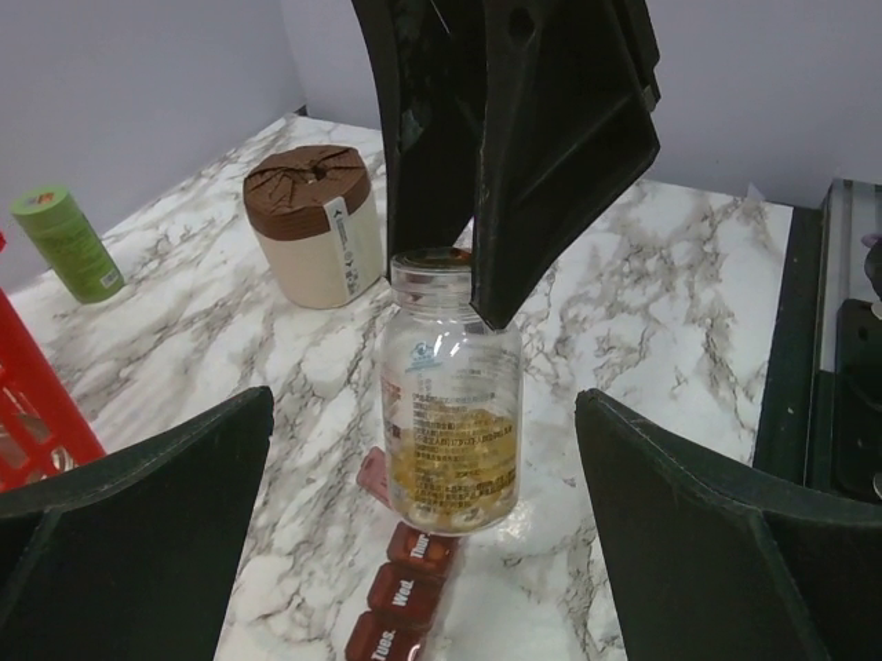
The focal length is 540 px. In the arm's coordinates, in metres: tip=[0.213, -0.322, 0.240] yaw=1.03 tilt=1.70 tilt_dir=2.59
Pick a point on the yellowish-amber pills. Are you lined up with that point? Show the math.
Yellowish-amber pills: at (454, 475)
Spot straight below the gripper: (432, 473)
Offset right in the picture ≈ 0.007 m
Offset up in the picture ≈ 0.000 m
Picture right, in the arm's axes = (cos(yaw), sin(yaw)) = (cos(1.03), sin(1.03)) = (0.515, 0.857)
Picture up, in the arm's axes = (-sin(yaw), cos(yaw)) = (-0.857, 0.515)
Move = offset right × picture right + offset up × picture up = 0.007 × (0.515, 0.857) + 0.000 × (-0.857, 0.515) = (0.004, 0.006) m
Goal = tip + move = (0.213, -0.322) + (0.004, 0.006) = (0.217, -0.316) m
Distance to move = √(0.004² + 0.006²) = 0.007 m
Lined up (within 0.02 m)? 0.007 < 0.02, so yes
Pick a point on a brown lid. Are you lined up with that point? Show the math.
Brown lid: at (314, 219)
Spot straight below the gripper: (432, 473)
Offset right in the picture ≈ -0.107 m
Offset up in the picture ≈ 0.293 m
Picture right, in the arm's axes = (cos(yaw), sin(yaw)) = (cos(1.03), sin(1.03)) = (0.515, 0.857)
Picture up, in the arm's axes = (-sin(yaw), cos(yaw)) = (-0.857, 0.515)
Move = offset right × picture right + offset up × picture up = -0.107 × (0.515, 0.857) + 0.293 × (-0.857, 0.515) = (-0.306, 0.059) m
Goal = tip + move = (0.213, -0.322) + (-0.306, 0.059) = (-0.093, -0.263) m
Distance to move = √((-0.306)² + 0.059²) = 0.312 m
Lined up (within 0.02 m)? 0.312 ≥ 0.02, so no
